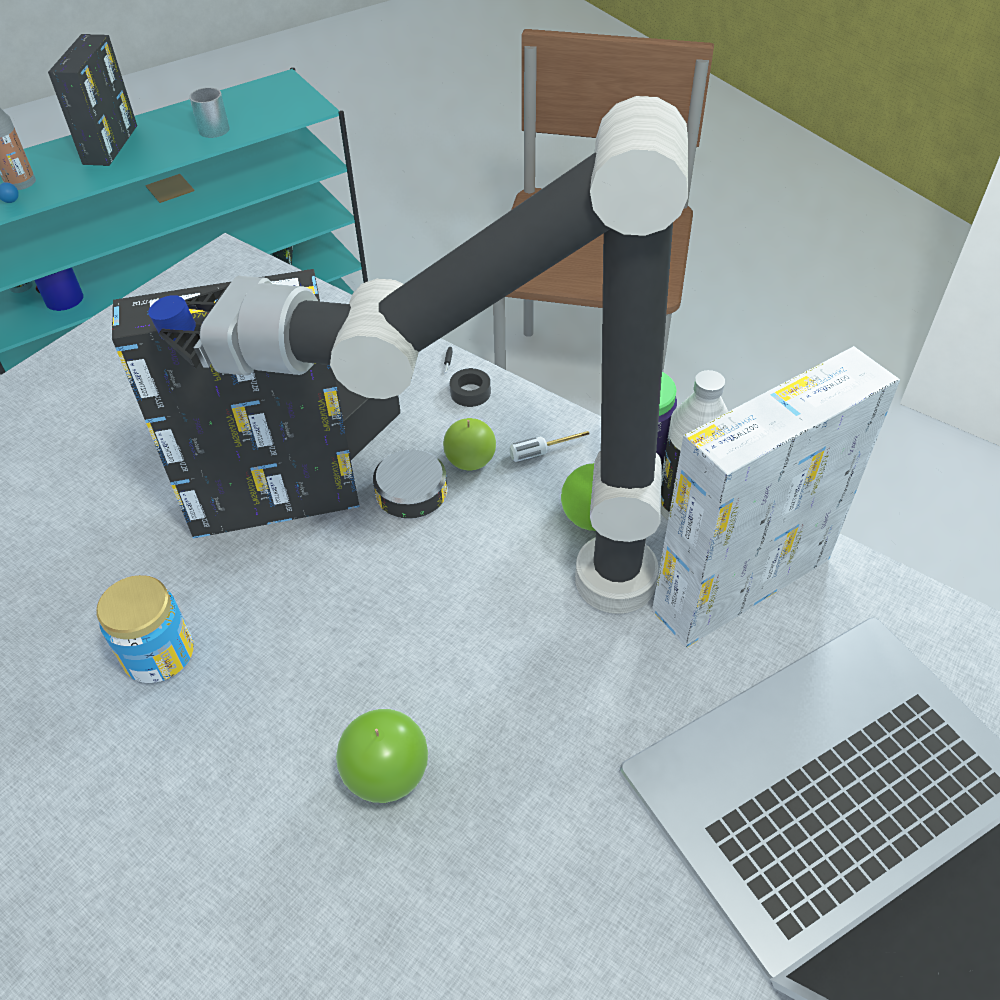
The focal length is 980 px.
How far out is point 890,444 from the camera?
8.180ft

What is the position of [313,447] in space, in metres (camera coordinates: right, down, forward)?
(-0.201, -0.057, 1.057)

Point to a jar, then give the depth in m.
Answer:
[145, 628], 0.930 m

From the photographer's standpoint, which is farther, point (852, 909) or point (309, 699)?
point (309, 699)

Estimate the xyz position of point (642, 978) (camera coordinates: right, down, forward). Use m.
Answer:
(0.118, 0.395, 0.807)

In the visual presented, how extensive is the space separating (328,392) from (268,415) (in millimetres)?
67

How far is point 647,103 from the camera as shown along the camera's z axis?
0.69 meters

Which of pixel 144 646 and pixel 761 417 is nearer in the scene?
pixel 761 417

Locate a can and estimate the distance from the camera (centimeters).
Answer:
[410, 484], 112.1 centimeters

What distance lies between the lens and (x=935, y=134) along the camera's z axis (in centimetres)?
308.5

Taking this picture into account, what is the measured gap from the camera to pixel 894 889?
0.84 m

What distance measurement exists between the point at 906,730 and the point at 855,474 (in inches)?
9.86

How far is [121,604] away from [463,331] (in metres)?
1.97

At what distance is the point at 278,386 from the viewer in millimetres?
983

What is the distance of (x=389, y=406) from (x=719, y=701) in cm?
53.5

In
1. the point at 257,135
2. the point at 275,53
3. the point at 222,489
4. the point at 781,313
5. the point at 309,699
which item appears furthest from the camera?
the point at 275,53

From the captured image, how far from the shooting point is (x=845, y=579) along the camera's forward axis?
3.501 feet

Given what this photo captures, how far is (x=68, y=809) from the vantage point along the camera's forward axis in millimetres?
910

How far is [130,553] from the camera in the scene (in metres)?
1.11
